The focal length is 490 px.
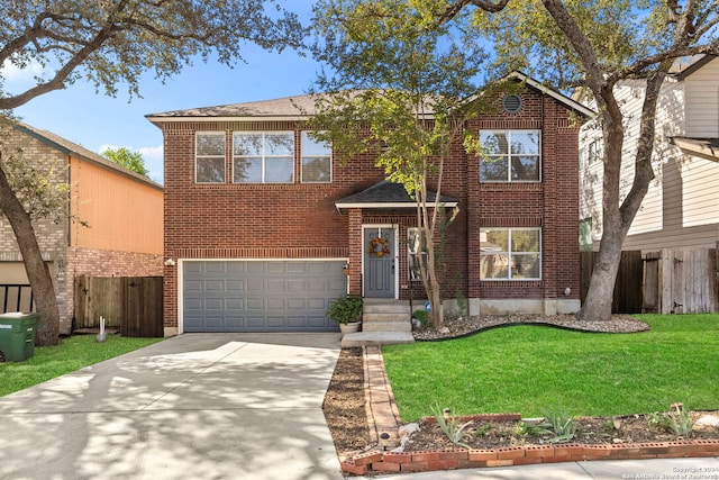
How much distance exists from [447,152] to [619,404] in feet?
22.4

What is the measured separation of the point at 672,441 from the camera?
4.34 metres

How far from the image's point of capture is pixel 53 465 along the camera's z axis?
4453mm

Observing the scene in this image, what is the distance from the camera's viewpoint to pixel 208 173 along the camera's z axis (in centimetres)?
1359

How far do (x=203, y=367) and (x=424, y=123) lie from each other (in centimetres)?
785

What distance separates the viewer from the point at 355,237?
12.7 m

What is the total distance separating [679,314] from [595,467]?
34.9ft

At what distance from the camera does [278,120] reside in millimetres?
13336

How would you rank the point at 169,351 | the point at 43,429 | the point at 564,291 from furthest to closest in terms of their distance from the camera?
the point at 564,291
the point at 169,351
the point at 43,429

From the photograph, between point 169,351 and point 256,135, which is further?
point 256,135

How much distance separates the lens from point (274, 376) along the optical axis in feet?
26.1

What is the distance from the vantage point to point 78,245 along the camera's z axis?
1415 centimetres

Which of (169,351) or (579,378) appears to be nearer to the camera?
(579,378)

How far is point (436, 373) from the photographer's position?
23.9 feet

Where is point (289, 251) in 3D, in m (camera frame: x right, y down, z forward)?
(-1.90, 0.30, 13.34)

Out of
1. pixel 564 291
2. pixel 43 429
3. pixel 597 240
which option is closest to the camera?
pixel 43 429

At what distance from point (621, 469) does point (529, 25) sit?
37.9ft

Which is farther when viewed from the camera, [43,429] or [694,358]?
[694,358]

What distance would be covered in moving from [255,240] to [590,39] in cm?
1014

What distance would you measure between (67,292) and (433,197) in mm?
10459

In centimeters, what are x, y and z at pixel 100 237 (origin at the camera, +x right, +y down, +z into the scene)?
(-807, -7, 1534)

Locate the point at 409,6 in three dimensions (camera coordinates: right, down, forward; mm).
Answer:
(1068, -4992, 10508)

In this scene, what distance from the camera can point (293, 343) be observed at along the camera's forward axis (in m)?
11.4
